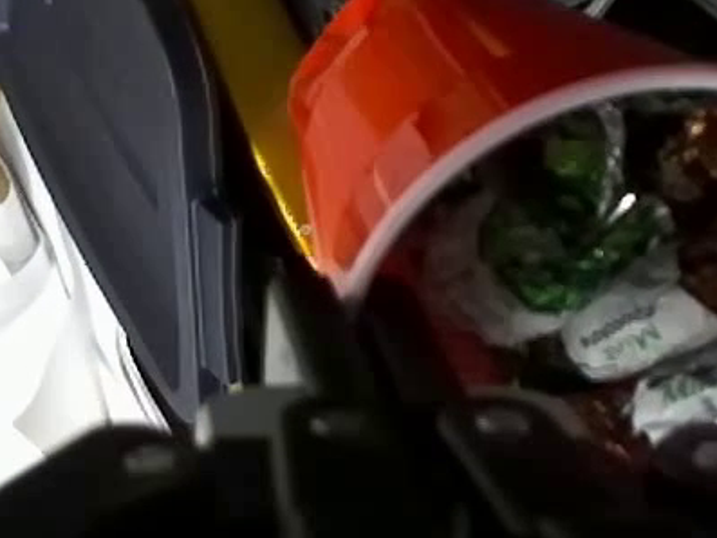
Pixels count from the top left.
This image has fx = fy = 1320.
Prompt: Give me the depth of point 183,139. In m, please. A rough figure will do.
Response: 0.53 m

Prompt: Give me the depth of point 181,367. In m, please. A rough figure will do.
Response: 0.64 m

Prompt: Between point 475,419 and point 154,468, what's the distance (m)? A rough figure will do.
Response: 0.03 m

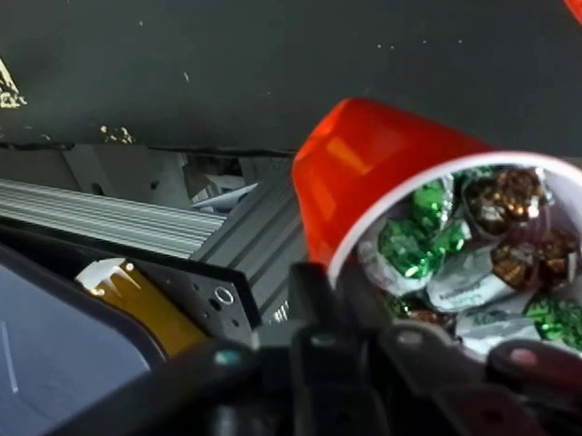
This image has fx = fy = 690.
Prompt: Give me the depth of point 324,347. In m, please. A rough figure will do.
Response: 0.13 m

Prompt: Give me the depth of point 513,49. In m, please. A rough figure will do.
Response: 0.36 m

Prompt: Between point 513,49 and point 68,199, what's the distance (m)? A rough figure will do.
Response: 0.43 m

